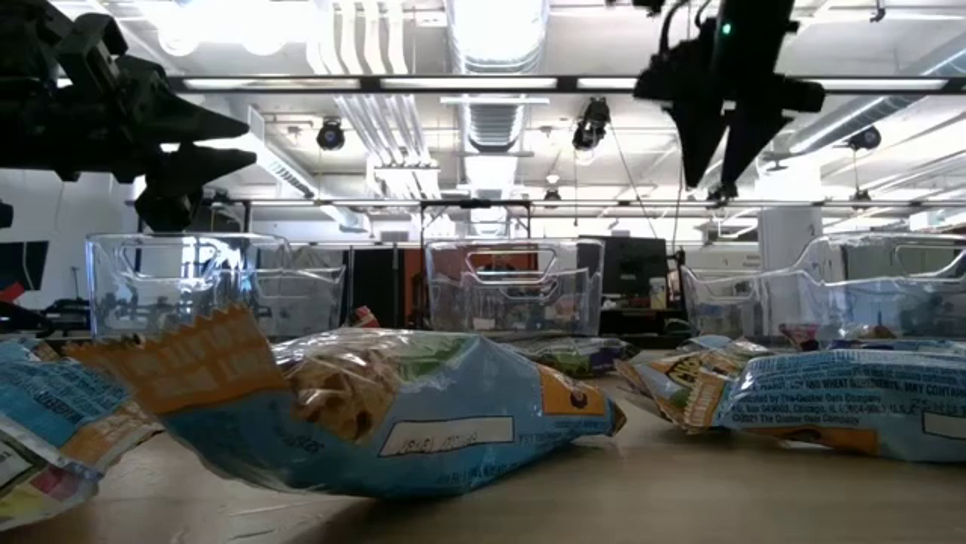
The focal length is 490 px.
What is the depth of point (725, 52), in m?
0.41
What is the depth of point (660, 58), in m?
0.46
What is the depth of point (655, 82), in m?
0.40
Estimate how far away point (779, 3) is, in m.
0.39
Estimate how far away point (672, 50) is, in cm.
45.0
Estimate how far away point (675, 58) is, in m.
0.45
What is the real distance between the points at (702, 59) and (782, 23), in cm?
6.3
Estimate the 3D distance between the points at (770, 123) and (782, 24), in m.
0.08
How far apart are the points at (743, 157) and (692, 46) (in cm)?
11.3
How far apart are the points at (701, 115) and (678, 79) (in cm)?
4.3
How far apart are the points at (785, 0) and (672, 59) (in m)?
0.09
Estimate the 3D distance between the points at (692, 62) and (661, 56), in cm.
2.9
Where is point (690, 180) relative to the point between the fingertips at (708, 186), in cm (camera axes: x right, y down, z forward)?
-2.4, -0.3, -1.5
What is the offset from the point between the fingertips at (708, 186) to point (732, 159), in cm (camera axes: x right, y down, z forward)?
2.3, -2.6, 0.0
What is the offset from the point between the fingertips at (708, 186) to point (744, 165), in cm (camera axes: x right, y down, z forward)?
3.0, -1.8, -1.0
